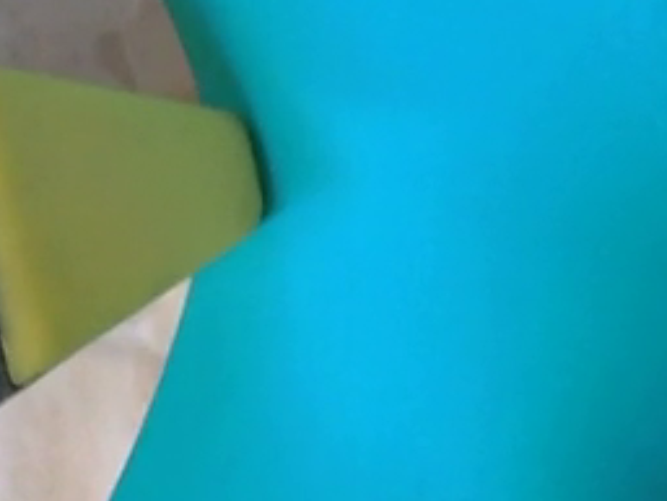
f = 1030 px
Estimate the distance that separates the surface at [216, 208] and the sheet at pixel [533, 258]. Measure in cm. 4.4 cm.
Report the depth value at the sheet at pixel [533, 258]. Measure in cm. 9.8 cm.
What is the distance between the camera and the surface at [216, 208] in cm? 12.6 cm.
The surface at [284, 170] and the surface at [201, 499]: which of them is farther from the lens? The surface at [201, 499].
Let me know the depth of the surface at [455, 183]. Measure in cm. 10.5 cm.
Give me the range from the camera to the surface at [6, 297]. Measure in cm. 10.8 cm.
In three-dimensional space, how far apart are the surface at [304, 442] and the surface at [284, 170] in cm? 3.5 cm.
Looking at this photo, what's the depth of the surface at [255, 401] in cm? 13.8 cm.
